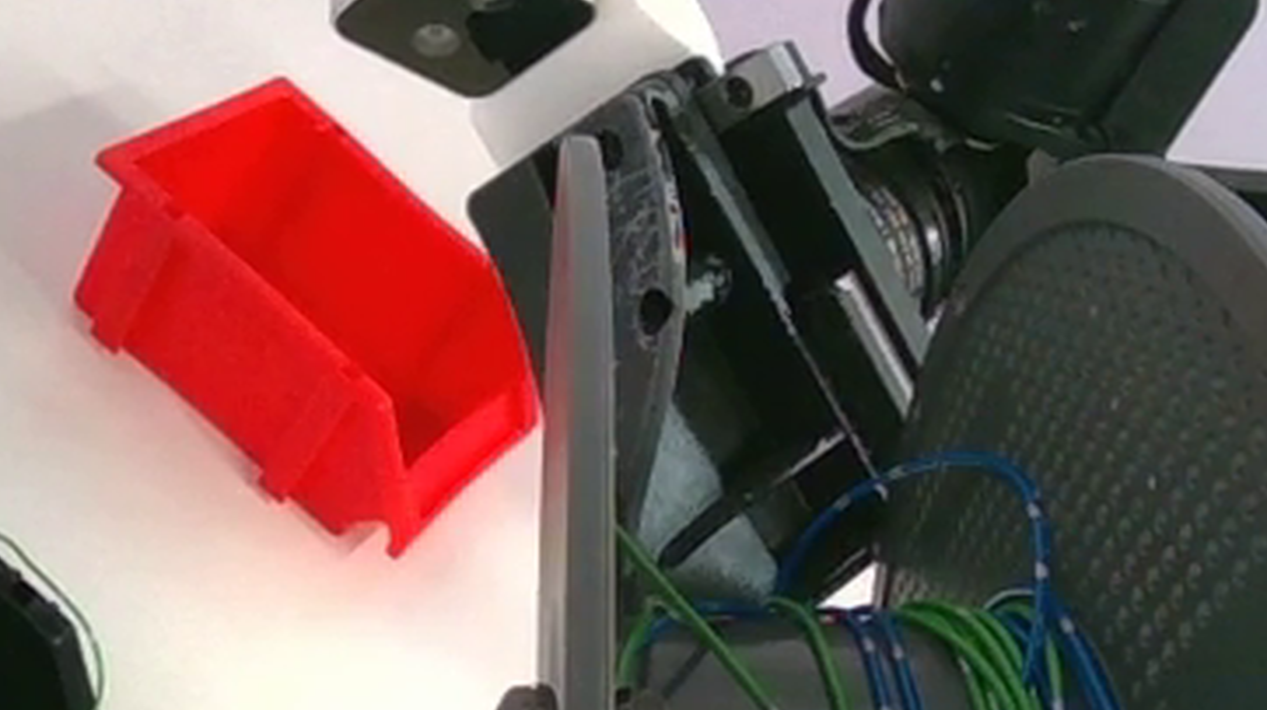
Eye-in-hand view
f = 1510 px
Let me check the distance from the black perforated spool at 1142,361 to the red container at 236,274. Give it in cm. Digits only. 44.3
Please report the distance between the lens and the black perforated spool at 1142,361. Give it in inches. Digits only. 6.6
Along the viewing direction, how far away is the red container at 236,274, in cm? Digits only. 55.7
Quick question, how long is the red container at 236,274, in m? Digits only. 0.189
